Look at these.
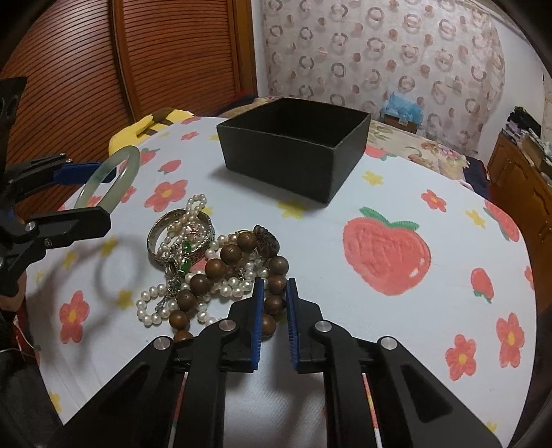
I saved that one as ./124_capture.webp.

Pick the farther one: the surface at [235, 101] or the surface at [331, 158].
It would be the surface at [235, 101].
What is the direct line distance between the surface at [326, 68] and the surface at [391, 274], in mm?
Somewhere around 2115 millimeters.
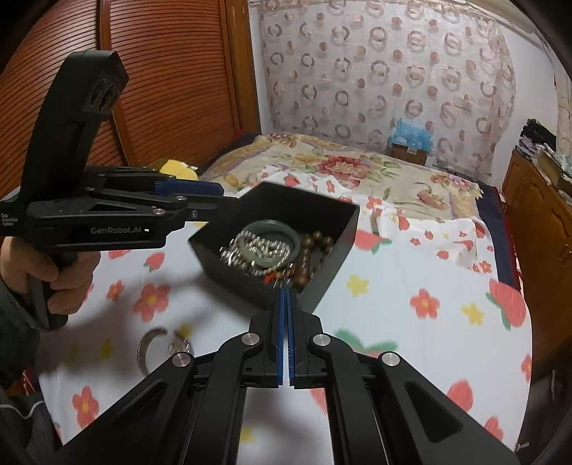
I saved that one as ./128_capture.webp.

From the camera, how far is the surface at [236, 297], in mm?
Maybe 219 millimeters.
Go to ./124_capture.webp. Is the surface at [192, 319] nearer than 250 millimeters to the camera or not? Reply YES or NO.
YES
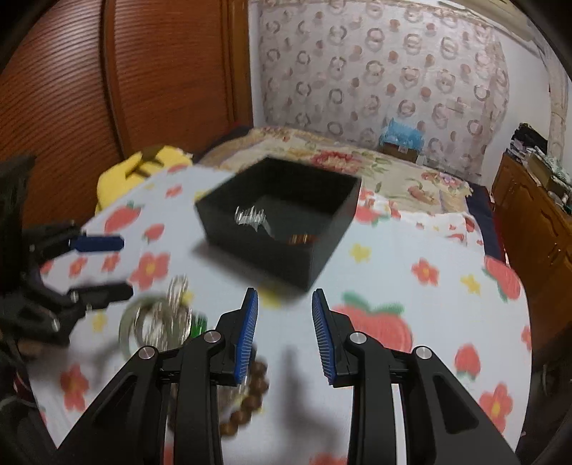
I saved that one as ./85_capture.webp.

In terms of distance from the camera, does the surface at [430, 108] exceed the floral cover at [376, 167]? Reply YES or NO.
YES
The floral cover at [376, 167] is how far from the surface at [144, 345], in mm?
Just about 1144 millimeters.
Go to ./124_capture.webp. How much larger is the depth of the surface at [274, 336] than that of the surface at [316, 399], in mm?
Approximately 28 millimeters.
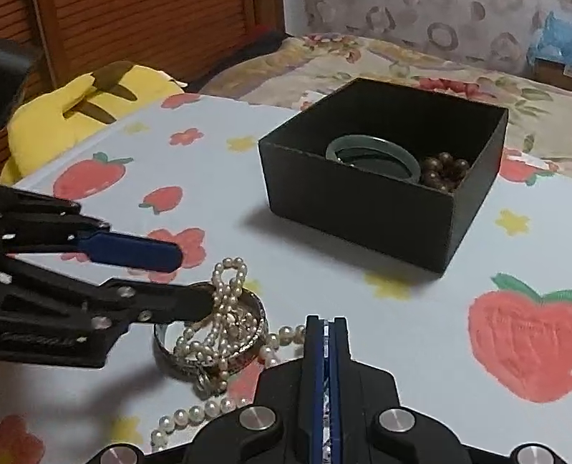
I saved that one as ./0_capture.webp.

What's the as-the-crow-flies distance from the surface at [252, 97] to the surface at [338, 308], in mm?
Approximately 911 millimeters.
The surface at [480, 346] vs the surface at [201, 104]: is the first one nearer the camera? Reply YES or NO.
YES
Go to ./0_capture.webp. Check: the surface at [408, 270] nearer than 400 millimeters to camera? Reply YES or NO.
YES
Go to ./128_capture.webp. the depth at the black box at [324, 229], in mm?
Estimated at 255 millimeters.
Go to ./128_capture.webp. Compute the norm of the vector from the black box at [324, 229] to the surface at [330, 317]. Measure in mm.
I get 105 millimeters.
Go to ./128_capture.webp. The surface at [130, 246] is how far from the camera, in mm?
Maybe 84 millimeters.
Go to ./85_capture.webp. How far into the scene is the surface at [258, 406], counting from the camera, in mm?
116 millimeters.
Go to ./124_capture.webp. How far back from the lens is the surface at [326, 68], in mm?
It's about 1502 millimeters away.
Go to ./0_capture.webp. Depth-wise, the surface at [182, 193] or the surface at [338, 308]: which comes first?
That's the surface at [338, 308].
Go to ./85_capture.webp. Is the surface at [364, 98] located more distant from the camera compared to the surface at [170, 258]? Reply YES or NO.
YES
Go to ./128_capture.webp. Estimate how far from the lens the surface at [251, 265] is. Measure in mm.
Estimated at 231 millimeters.
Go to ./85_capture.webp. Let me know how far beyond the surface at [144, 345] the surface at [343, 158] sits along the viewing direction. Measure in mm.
Around 942 millimeters deeper.
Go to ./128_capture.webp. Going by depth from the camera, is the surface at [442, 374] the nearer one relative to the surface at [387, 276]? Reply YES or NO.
YES
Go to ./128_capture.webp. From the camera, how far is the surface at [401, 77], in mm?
The surface at [401, 77] sits about 1224 millimeters away.
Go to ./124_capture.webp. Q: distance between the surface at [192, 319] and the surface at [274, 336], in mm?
Roughly 55 millimeters in a straight line.
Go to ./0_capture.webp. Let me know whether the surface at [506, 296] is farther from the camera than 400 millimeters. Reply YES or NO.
NO
